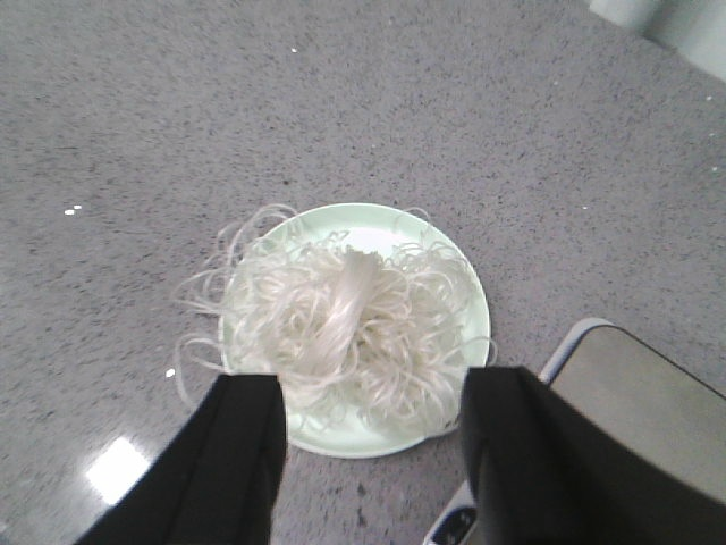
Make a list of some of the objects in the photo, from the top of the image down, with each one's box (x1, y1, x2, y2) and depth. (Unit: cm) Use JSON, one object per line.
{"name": "pale green plate", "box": [265, 203, 490, 459], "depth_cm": 42.5}
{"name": "white string bundle", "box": [180, 206, 475, 436], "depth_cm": 31.8}
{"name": "gray metal device", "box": [423, 318, 726, 545], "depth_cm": 34.4}

